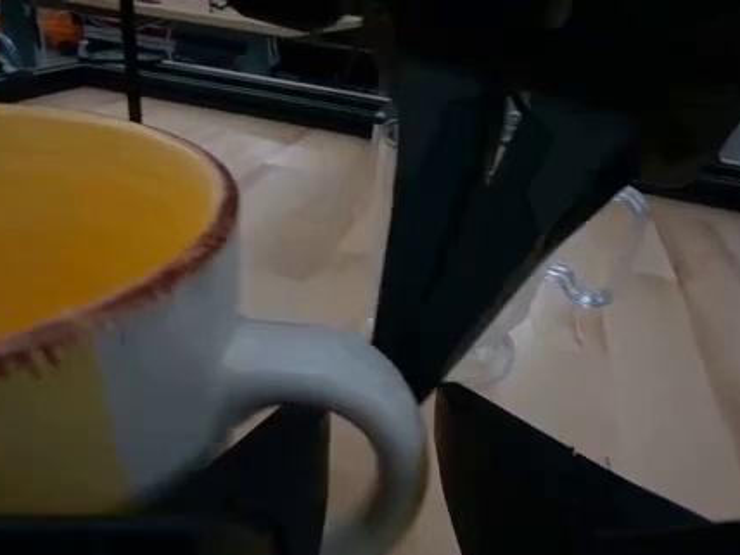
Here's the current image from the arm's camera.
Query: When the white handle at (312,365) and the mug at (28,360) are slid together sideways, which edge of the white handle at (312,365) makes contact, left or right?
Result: Left.
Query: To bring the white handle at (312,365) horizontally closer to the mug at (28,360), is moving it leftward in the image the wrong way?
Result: No.
